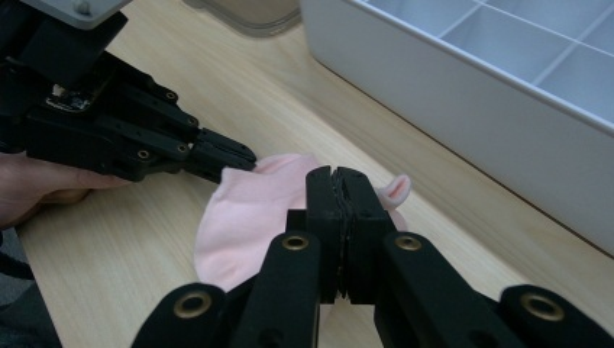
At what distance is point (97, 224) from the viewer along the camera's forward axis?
214 mm

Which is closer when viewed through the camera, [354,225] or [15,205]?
[354,225]

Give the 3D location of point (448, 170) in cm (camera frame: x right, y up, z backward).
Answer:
(9.6, 0.2, -21.4)

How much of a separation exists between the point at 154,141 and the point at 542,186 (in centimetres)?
21.7

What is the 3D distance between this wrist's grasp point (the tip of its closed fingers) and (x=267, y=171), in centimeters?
9.7

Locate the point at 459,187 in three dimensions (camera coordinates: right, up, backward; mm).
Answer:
(101, -9, -206)

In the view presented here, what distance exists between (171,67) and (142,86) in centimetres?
11.2

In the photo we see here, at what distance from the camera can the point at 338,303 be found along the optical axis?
17.6cm

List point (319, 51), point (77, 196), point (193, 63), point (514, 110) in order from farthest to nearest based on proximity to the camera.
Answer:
point (193, 63) > point (319, 51) > point (77, 196) > point (514, 110)

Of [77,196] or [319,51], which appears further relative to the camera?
[319,51]

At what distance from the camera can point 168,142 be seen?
0.572ft

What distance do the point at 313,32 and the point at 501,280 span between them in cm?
21.3

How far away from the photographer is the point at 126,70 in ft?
0.611

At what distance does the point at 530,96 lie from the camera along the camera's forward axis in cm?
14.3

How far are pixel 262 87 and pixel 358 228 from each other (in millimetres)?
219

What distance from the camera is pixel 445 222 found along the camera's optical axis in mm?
195

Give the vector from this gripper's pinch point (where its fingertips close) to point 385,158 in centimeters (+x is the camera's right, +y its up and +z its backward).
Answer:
(4.7, 1.7, -11.0)

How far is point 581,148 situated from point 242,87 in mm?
229

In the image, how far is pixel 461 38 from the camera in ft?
0.723

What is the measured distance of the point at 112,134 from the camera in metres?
0.156

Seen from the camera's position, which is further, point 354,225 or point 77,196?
point 77,196

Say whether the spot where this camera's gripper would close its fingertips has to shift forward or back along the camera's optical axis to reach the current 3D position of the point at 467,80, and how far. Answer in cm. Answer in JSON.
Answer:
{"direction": "forward", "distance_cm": 5.2}

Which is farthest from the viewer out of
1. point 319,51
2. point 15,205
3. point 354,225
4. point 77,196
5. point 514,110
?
point 319,51

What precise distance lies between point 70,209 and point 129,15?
0.233 metres

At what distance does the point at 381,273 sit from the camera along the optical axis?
0.071 metres

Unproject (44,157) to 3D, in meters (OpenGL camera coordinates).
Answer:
(-0.128, 0.008, -0.152)

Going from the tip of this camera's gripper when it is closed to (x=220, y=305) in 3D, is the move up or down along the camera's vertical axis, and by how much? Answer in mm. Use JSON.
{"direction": "down", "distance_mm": 17}
